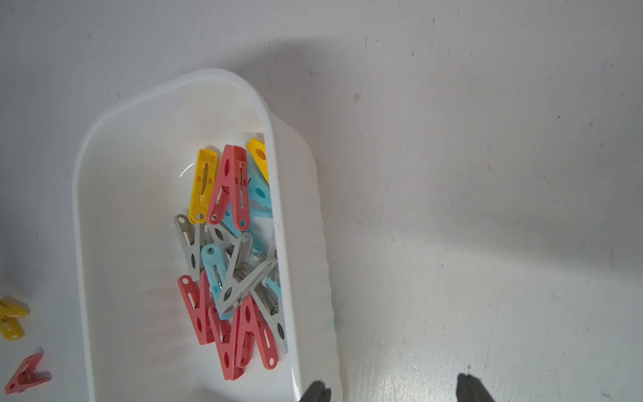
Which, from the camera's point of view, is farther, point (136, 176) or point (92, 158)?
point (136, 176)

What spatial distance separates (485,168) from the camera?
0.526ft

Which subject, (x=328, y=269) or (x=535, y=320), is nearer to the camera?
(x=535, y=320)

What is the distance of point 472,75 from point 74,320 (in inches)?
15.70

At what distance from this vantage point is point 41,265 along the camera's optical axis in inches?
12.96

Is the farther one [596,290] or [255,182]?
[255,182]

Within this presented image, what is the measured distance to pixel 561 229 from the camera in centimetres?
14.2

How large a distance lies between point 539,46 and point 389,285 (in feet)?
0.518

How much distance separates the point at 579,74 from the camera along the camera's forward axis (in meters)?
0.143

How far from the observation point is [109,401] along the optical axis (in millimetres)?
198

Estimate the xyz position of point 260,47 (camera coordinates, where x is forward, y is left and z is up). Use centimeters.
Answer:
(23.2, 4.4, 10.7)

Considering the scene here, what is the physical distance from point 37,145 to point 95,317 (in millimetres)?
229

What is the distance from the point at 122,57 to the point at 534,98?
336 millimetres

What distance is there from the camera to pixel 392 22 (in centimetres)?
19.0

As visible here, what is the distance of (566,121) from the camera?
144mm

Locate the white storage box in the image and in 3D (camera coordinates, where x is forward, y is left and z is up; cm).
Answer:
[136, 224], at (24.0, 13.9, -1.8)

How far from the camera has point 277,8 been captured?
0.745ft

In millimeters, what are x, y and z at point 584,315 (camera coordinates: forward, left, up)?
(134, -143, -58)
